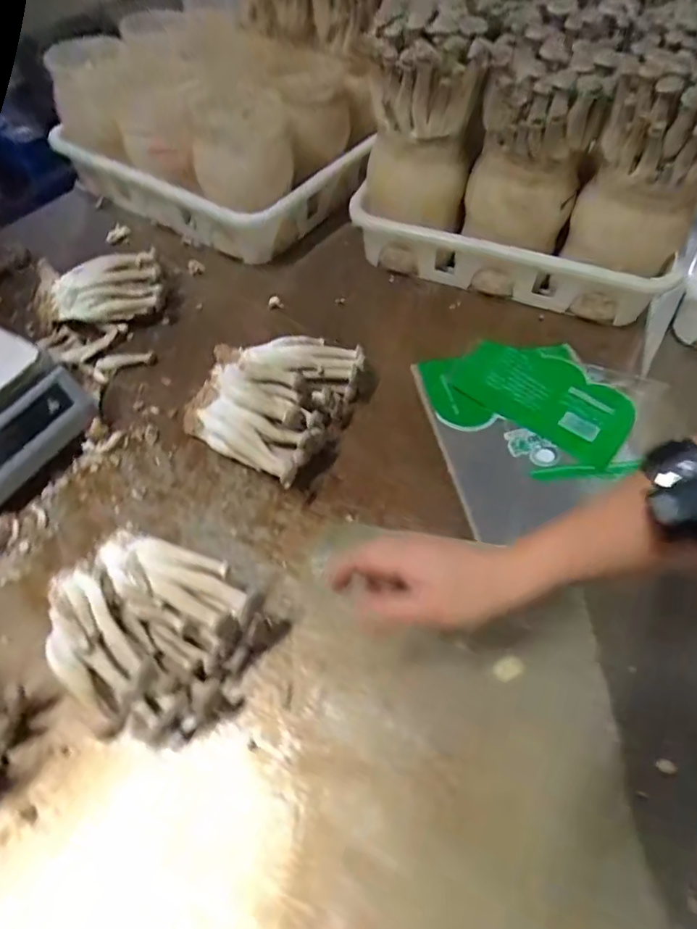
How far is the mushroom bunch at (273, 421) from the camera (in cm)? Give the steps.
Edge pixels: (360, 346), (287, 489)
Actual size ≈ 18.2 cm
Size in the image = √((360 - 287)² + (489 - 346)²) = 161 px
Focal length ≈ 540 px
Depth = focal length × actual size / size in the image = 540 × 18.2 / 161 = 61.0 cm
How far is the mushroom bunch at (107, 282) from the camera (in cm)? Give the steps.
Edge pixels: (48, 293), (164, 282)
Actual size ≈ 15.2 cm
Size in the image = √((164 - 48)² + (293 - 282)²) = 117 px
Depth = focal length × actual size / size in the image = 540 × 15.2 / 117 = 70.2 cm
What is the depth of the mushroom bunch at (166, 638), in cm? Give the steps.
Edge pixels: (93, 723), (261, 593)
Actual size ≈ 18.0 cm
Size in the image = √((261 - 93)² + (723 - 593)²) = 212 px
Depth = focal length × actual size / size in the image = 540 × 18.0 / 212 = 45.8 cm
